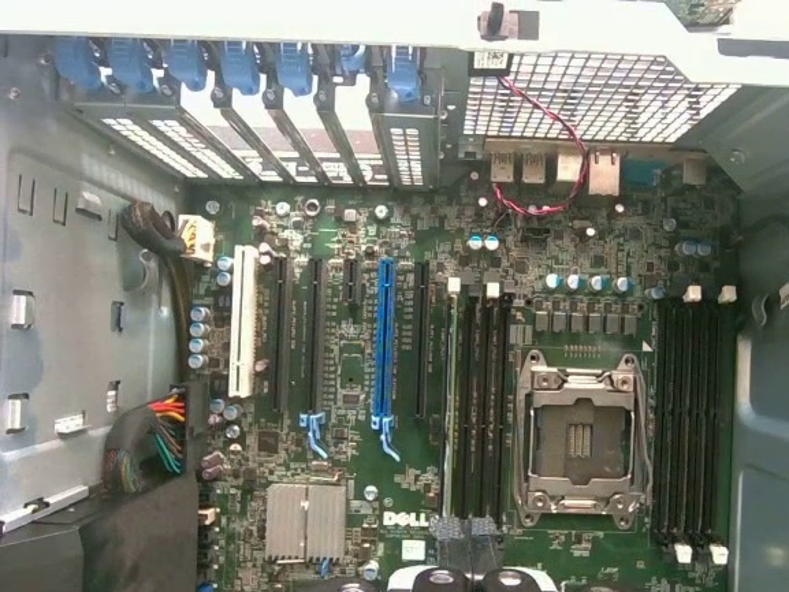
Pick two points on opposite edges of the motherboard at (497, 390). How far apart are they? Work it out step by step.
True span ≈ 31.0 cm
Opposite edges: (211, 387), (730, 394)
Apparent span = √((730 − 211)² + (394 − 387)²) = 519 px
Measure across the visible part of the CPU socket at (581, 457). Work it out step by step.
True span ≈ 8.4 cm
Opposite edges: (580, 513), (584, 370)
Apparent span = √((584 − 580)² + (513 − 370)²) = 143 px
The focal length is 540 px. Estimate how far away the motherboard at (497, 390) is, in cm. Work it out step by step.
Distance from the camera = focal length × true span ÷ apparent span = 540 × 31.0 ÷ 519 = 32.3 cm
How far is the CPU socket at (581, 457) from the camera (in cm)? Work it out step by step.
Distance from the camera = focal length × true span ÷ apparent span = 540 × 8.4 ÷ 143 = 31.7 cm
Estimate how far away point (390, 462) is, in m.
0.32
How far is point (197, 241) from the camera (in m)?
0.30
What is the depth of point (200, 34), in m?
0.17
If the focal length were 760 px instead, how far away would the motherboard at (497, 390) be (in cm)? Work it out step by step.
Distance from the camera = focal length × true span ÷ apparent span = 760 × 31.0 ÷ 519 = 45.4 cm
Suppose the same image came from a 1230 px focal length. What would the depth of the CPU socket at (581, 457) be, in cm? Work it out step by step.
Distance from the camera = focal length × true span ÷ apparent span = 1230 × 8.4 ÷ 143 = 72.3 cm
